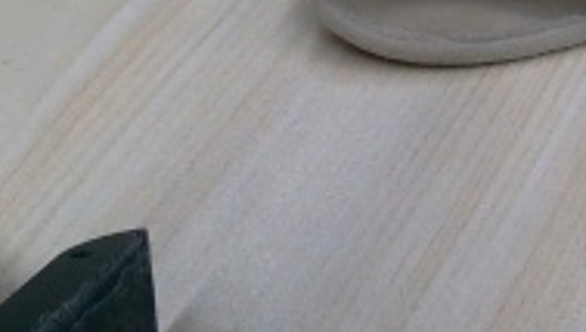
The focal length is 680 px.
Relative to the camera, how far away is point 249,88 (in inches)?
5.25

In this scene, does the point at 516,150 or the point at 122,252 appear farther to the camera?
the point at 516,150

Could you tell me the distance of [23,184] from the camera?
126 millimetres

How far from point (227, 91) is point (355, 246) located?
1.62 inches

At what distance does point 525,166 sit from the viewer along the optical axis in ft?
0.389

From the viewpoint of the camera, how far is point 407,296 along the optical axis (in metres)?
0.107

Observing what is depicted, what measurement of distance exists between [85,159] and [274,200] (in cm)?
3.6

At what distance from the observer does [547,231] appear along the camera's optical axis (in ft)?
0.365

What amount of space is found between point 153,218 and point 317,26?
0.052m

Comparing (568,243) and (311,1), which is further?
(311,1)

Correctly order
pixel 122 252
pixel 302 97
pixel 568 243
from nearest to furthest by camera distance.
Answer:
pixel 122 252, pixel 568 243, pixel 302 97

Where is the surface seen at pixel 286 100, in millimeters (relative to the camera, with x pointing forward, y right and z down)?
(131, -1, -12)

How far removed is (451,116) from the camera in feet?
0.412

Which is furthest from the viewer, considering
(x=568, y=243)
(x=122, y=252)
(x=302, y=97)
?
(x=302, y=97)

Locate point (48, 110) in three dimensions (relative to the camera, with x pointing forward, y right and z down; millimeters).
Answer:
(134, -46, -10)

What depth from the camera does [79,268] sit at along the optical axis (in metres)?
0.079

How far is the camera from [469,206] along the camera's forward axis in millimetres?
115

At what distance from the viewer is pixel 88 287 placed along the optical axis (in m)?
0.075

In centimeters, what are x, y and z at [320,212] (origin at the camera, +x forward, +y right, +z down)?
(11.7, 0.5, 0.8)

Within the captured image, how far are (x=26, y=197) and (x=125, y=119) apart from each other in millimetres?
22

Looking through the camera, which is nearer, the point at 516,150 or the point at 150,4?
the point at 516,150

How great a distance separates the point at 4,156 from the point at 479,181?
0.284 ft

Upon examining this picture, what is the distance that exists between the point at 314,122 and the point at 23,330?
0.236 ft
